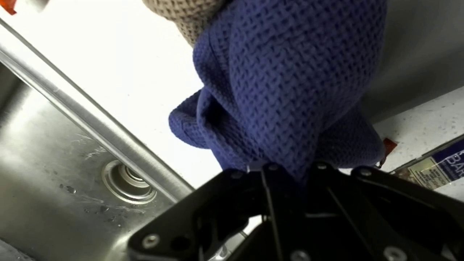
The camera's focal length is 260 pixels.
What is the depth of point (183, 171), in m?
0.326
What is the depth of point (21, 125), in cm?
49.4
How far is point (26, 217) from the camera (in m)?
0.532
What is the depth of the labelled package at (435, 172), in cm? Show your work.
Actual size ≈ 3.4 cm
Edges: (426, 153), (442, 185)
Apparent size = √((442 − 426)² + (185 − 153)²) = 36 px
Distance = focal length × actual size / apparent size = 260 × 3.4 / 36 = 24.6 cm
